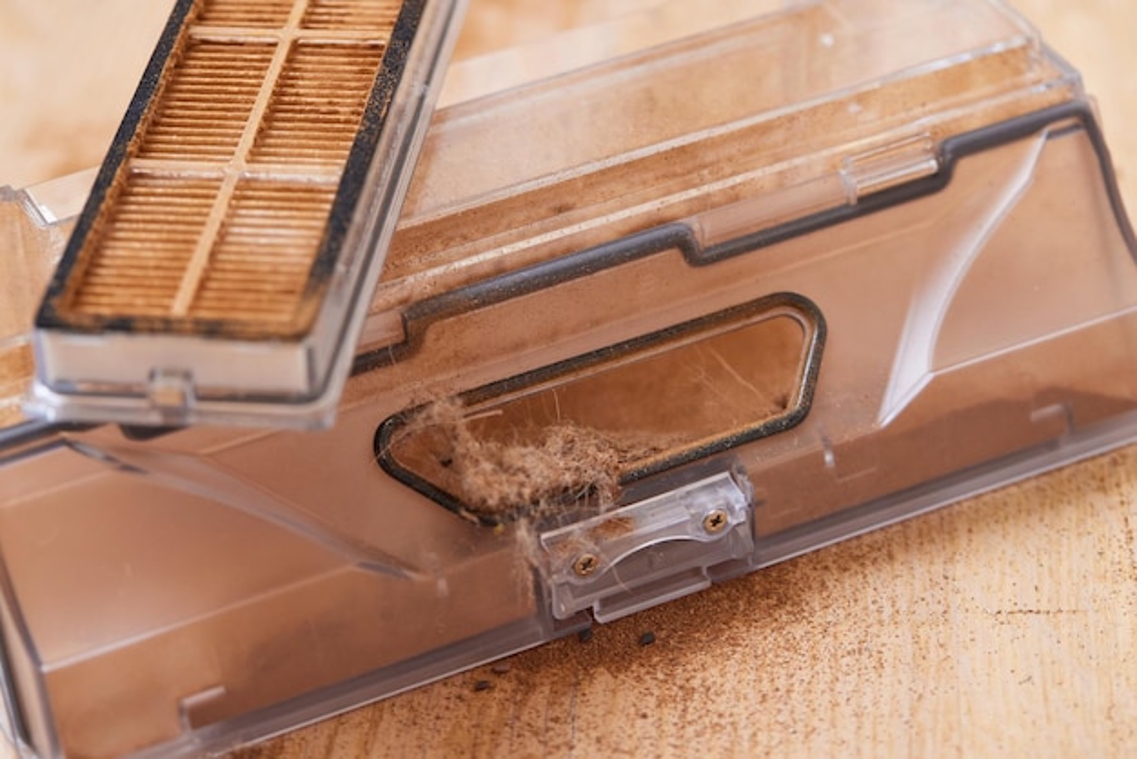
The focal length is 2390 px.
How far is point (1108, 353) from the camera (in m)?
0.46
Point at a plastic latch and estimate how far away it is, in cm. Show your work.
Pixel: (649, 549)
Edge pixels: (549, 589), (751, 509)
Size in pixels = sqrt((751 - 549)**2 + (589 - 509)**2) = 217 px
True size ~ 3.9 cm
Depth = focal length * true size / size in pixels = 2390 * 3.9 / 217 = 43.0 cm
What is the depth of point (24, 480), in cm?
40.3
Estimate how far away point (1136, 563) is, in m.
0.44
